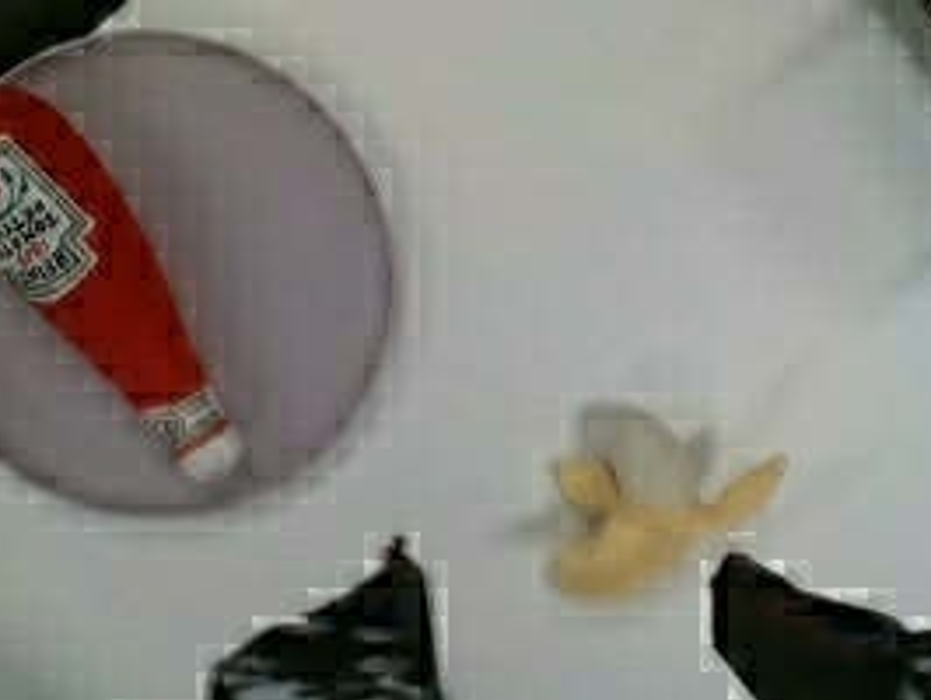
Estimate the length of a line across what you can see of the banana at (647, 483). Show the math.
Physical span ~ 6.7 cm
Endpoints: (613, 432), (688, 546)
Apparent span = sqrt((688 - 613)**2 + (546 - 432)**2) = 136 px
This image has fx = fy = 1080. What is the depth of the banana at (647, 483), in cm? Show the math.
Distance = focal length * physical span / apparent span = 1080 * 6.7 / 136 = 53.2 cm
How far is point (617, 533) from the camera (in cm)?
52.9
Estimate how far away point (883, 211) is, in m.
0.54
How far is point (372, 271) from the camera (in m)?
0.53
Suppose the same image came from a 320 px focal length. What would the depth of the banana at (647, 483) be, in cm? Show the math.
Distance = focal length * physical span / apparent span = 320 * 6.7 / 136 = 15.8 cm
